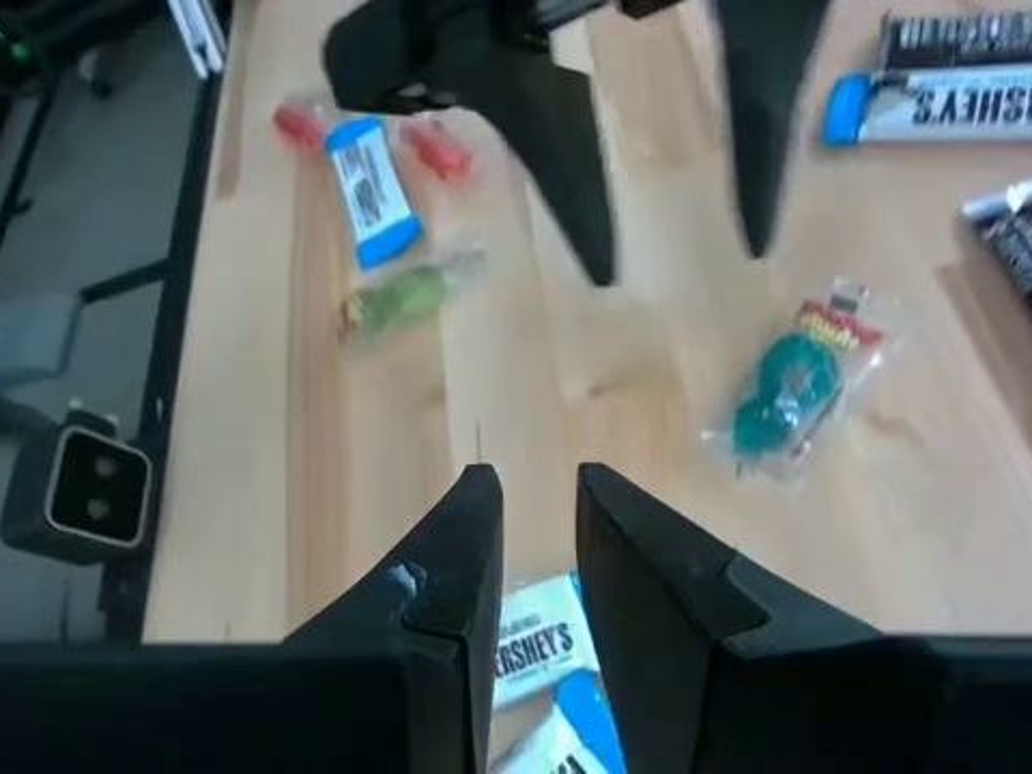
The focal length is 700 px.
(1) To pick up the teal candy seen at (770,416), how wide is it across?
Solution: To grasp the teal candy seen at (770,416), the gripper must open about 2.0 cm.
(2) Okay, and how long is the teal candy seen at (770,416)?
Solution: The true length of the teal candy seen at (770,416), not its pixel size, is 4.2 cm.
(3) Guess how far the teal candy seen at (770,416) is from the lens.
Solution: The distance between the lens and the teal candy seen at (770,416) is 22.3 cm.
